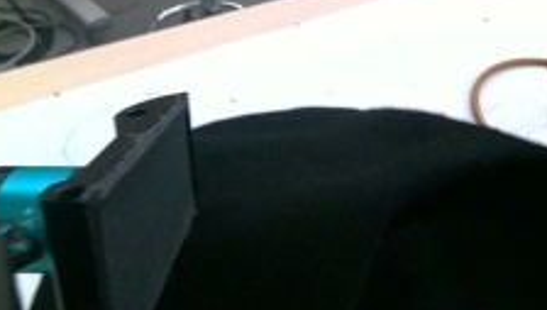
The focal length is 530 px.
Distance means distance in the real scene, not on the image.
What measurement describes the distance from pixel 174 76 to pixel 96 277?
1.087 feet

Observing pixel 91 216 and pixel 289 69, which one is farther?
pixel 289 69

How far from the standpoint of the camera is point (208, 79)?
15.45 inches

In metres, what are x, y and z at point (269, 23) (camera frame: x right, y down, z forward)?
(-0.003, -0.115, 0.455)

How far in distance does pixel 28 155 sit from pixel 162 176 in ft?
0.894

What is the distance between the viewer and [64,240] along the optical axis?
72 mm

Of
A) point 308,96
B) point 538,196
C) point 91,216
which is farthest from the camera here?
point 308,96

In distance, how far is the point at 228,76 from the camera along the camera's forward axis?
39.5cm

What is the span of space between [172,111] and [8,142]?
280 mm

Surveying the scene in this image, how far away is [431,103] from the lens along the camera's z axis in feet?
1.251

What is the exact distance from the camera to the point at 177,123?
98mm

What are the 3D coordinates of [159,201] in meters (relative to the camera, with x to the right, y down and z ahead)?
(-0.018, 0.007, 0.090)

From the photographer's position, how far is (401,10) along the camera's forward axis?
0.481 m

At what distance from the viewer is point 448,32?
45.5 cm

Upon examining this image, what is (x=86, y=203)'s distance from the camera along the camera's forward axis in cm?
7.0

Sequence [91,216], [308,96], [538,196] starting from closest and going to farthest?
[91,216]
[538,196]
[308,96]

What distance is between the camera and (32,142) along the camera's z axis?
341mm

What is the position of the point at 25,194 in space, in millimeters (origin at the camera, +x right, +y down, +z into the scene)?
(-37, 6, 85)

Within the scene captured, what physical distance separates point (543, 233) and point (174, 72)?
1.073ft

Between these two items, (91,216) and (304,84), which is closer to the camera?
(91,216)

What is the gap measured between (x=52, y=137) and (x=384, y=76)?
235 mm

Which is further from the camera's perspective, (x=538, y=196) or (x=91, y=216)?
(x=538, y=196)

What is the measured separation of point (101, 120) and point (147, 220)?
288 millimetres
